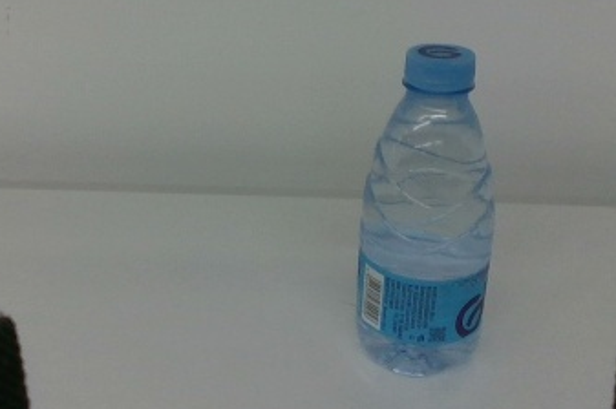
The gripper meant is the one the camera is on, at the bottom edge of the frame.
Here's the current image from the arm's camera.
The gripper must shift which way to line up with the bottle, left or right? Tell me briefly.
Easy: right.
